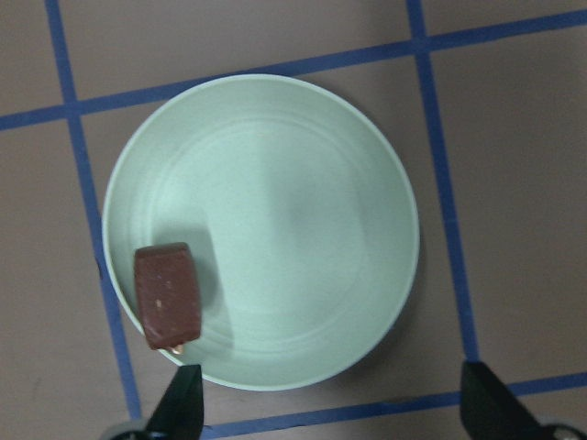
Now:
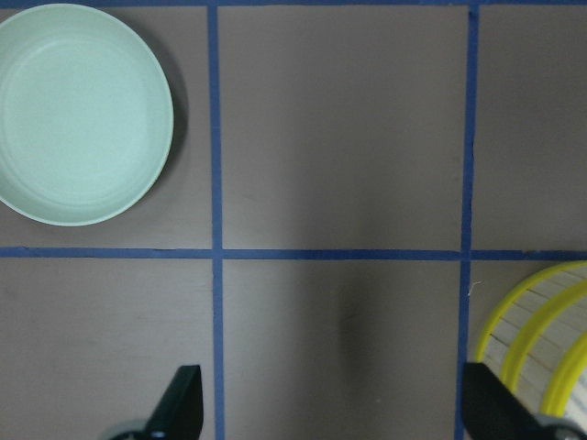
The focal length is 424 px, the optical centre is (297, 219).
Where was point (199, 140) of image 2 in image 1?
[428, 243]
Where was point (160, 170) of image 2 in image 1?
[395, 301]
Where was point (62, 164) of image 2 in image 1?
[240, 306]
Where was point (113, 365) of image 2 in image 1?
out of view
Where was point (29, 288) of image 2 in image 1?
out of view
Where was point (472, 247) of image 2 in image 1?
out of view
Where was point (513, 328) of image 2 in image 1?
out of view
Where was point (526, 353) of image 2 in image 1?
out of view
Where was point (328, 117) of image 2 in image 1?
out of view
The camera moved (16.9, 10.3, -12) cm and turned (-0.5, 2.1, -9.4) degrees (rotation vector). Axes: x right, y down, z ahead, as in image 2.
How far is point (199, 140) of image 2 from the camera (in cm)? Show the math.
Same point in image 1: (428, 243)
Lens distortion: small
Corrected for the turn = (428, 243) rotated by (0.5, -2.1, 9.4) degrees = (406, 259)
Disparity in x = 406 − 199 = 207 px
Pixels from centre = 406 − 297 = 109 px
Depth = (focal length × move right − pixels from centre × move ahead) / disparity = (424 × 16.9 − 109 × (-12)) / 207 = (7165.6 − (-1308)) / 207 = 8473.6 / 207 = 40.9 cm
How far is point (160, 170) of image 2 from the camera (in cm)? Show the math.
Same point in image 1: (395, 301)
Lens distortion: small
Corrected for the turn = (395, 301) rotated by (0.5, -2.1, 9.4) degrees = (364, 310)
Disparity in x = 364 − 160 = 204 px
Pixels from centre = 364 − 297 = 67 px
Depth = (focal length × move right − pixels from centre × move ahead) / disparity = (424 × 16.9 − 67 × (-12)) / 204 = (7165.6 − (-804)) / 204 = 7969.6 / 204 = 39.1 cm
